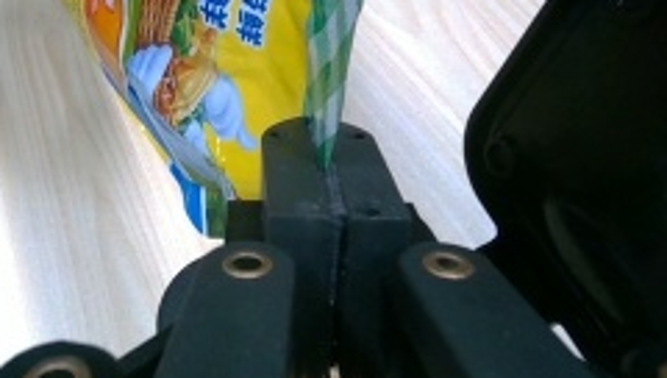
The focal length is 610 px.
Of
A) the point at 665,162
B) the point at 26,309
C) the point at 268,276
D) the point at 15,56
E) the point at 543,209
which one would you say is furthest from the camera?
the point at 15,56

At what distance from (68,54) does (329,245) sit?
0.26 meters

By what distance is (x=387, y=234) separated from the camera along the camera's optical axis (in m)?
0.08

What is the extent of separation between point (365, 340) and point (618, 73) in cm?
7.1

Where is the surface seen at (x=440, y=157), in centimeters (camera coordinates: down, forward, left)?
(-1.4, 27.0, -4.5)

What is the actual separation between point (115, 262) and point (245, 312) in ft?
0.63

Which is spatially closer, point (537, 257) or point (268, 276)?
point (268, 276)

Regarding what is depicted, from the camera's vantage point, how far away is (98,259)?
23.9 centimetres

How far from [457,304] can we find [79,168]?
0.23 m

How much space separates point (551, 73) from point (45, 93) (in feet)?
0.78

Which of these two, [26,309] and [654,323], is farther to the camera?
[26,309]

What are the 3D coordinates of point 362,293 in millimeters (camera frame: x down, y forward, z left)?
(13, 82, -4)

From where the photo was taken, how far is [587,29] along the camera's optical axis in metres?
0.12

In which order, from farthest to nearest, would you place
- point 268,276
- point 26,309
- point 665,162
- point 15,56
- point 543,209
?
point 15,56, point 26,309, point 543,209, point 665,162, point 268,276

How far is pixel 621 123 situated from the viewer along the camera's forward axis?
0.12 meters

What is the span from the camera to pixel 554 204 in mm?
138

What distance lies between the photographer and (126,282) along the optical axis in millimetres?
236

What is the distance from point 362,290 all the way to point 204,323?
2.6cm

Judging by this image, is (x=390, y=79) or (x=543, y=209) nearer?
(x=543, y=209)

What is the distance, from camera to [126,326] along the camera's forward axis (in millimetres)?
228

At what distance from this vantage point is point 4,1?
305 mm

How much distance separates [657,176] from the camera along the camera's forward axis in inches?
4.50

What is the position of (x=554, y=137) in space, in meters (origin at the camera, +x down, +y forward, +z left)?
(-0.011, 0.133, -0.046)
